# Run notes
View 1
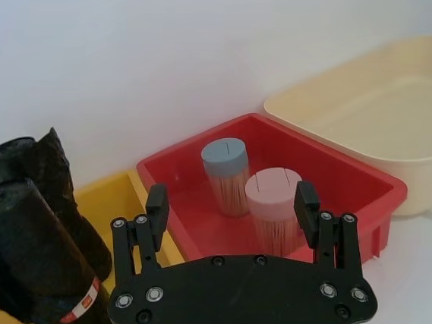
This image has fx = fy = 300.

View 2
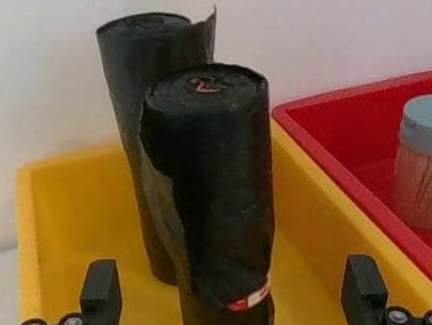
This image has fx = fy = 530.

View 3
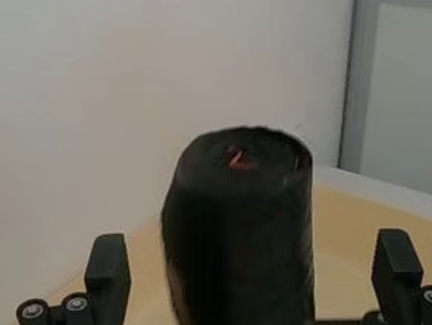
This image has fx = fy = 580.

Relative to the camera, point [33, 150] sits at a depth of 409 millimeters.
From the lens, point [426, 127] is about 901 millimeters away.
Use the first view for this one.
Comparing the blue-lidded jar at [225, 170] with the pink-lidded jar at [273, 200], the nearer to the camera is the pink-lidded jar.
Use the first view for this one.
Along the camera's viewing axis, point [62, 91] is 334 millimeters out.
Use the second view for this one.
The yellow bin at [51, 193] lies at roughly 372 millimeters from the camera.
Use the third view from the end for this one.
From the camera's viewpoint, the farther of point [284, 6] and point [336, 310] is point [284, 6].
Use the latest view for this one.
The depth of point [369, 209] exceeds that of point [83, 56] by 173 millimeters.
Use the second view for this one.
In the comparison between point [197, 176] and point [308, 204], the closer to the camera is point [197, 176].
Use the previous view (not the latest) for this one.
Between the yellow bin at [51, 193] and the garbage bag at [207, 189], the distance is 213 millimeters.
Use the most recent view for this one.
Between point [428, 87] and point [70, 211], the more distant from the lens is point [428, 87].
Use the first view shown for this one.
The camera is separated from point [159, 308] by 97 millimeters.
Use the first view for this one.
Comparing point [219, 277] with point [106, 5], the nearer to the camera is point [219, 277].
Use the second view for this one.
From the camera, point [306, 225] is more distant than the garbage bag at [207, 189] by 147 millimeters.
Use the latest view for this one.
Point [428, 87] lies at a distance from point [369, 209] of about 366 millimeters.
